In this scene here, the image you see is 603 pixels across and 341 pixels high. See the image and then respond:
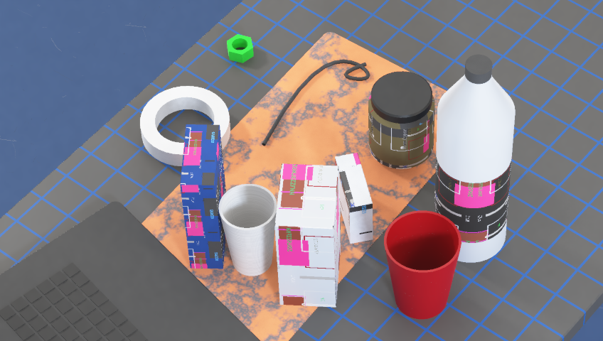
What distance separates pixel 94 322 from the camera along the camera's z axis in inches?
96.36

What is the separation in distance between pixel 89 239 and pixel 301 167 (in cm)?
30.2

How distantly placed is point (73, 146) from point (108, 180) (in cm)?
109.0

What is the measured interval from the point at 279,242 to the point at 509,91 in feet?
1.500

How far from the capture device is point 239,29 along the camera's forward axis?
9.031 ft

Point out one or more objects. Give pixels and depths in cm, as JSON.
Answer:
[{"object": "bottle", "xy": [475, 159], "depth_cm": 234.7}, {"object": "box", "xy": [355, 199], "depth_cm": 247.3}]

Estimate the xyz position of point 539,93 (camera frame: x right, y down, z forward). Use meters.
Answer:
(0.306, -0.099, 2.667)

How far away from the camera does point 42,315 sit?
245.7 cm

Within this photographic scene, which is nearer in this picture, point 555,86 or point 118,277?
point 118,277

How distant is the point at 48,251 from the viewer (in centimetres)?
251.7

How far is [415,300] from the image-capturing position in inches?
95.08

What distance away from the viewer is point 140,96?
8.805ft

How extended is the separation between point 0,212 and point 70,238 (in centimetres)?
108.6

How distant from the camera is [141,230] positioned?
8.309ft

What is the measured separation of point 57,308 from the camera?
2.463 metres

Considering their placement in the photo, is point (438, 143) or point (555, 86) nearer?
point (438, 143)

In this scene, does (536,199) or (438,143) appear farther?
(536,199)

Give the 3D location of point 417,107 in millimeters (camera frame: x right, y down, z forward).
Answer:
(141, -77, 2521)
